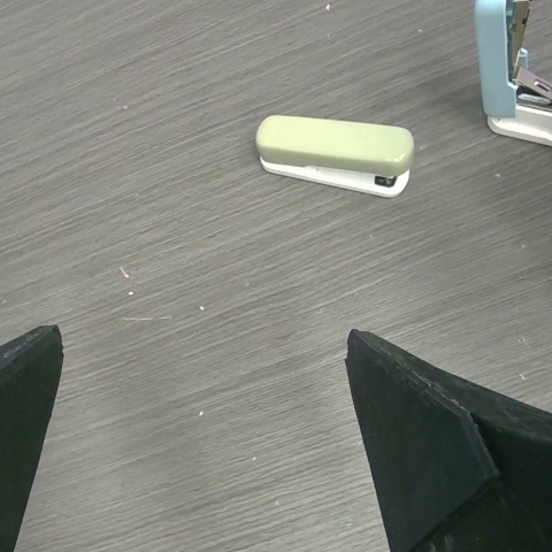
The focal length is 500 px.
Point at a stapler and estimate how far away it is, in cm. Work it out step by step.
Position in the image: (352, 155)
Edge pixels: (256, 145), (410, 164)
Span in the image = sqrt((410 - 256)^2 + (164 - 145)^2) = 155 px
Real span: about 10.1 cm
Distance = focal length * real span / span in the image = 500 * 10.1 / 155 = 32.6 cm
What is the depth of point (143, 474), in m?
0.33
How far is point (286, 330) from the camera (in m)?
0.34
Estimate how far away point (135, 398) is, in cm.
34.8
